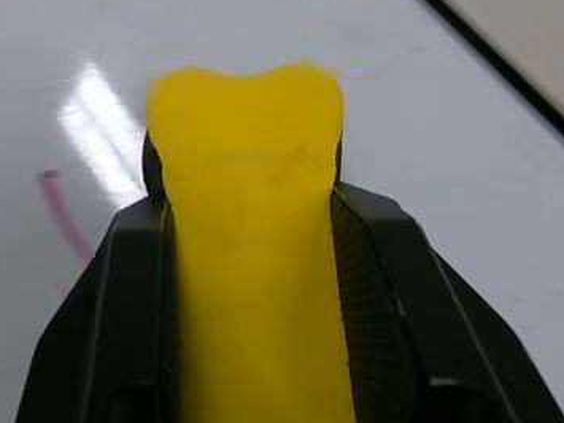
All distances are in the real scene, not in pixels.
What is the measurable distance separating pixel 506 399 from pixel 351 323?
0.080ft

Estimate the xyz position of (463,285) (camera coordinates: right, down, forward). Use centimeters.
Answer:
(2.1, 0.8, 7.8)

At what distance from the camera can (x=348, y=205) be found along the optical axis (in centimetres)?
9.0

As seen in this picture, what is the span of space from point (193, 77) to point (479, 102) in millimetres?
61

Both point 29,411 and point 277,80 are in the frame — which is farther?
point 277,80

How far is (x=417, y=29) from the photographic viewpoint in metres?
0.134

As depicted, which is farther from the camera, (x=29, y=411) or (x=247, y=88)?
(x=247, y=88)

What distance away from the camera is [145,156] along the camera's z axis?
0.108 metres

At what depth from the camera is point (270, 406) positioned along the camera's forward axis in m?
0.085

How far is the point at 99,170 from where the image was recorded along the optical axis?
4.61 inches

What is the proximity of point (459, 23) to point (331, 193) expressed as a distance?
62 millimetres

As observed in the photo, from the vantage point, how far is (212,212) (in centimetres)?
9.3

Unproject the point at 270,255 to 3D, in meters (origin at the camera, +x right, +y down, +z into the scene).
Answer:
(-0.002, 0.006, 0.092)

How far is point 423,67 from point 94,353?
0.307 feet

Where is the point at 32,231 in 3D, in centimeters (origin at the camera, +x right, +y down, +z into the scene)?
(-4.6, 0.4, 11.0)

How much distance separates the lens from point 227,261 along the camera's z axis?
9.1cm

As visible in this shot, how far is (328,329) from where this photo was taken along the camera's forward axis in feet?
0.296

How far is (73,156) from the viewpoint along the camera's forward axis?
0.117 meters
